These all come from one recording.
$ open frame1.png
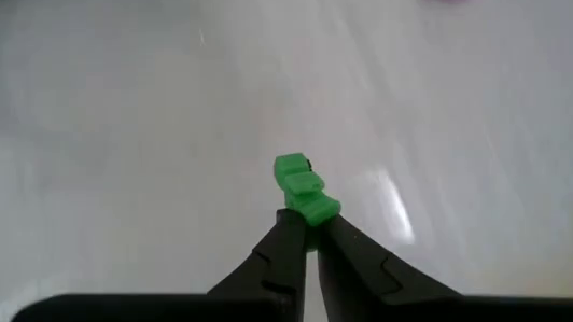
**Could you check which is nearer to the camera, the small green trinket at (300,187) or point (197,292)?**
small green trinket at (300,187)

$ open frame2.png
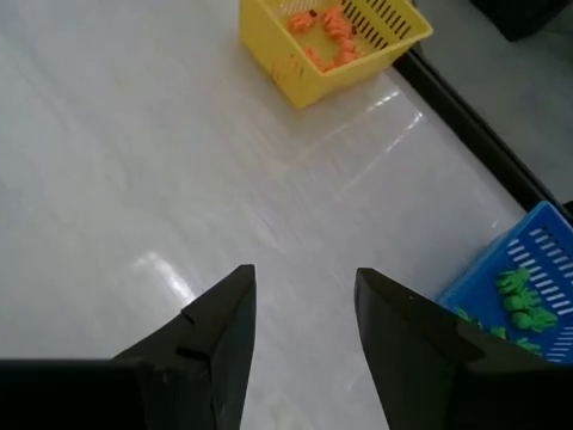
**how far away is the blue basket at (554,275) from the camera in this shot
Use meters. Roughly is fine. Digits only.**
0.33

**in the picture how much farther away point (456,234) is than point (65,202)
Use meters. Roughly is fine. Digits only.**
0.12

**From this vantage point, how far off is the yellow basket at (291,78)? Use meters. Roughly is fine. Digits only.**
0.32

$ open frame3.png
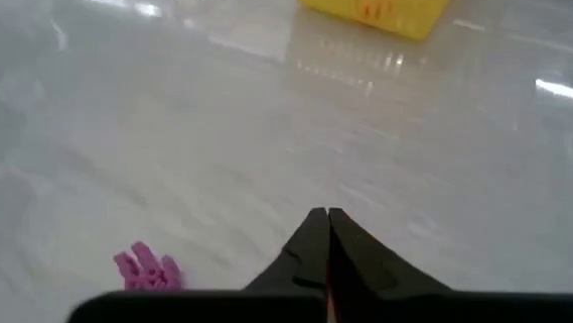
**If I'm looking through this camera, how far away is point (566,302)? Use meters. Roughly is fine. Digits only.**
0.03

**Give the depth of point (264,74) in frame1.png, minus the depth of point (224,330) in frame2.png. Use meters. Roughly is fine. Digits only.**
0.18

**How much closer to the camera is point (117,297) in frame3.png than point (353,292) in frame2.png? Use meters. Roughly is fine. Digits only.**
0.26

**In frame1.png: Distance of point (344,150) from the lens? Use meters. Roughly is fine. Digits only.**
0.23

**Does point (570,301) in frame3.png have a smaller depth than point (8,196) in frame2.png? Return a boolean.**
true

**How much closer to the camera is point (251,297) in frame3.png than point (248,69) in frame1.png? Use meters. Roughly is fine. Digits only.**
0.22

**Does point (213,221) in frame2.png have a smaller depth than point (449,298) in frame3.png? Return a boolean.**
false

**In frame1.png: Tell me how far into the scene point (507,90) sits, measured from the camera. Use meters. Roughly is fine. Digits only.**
0.23

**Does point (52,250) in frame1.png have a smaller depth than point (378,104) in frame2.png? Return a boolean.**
true

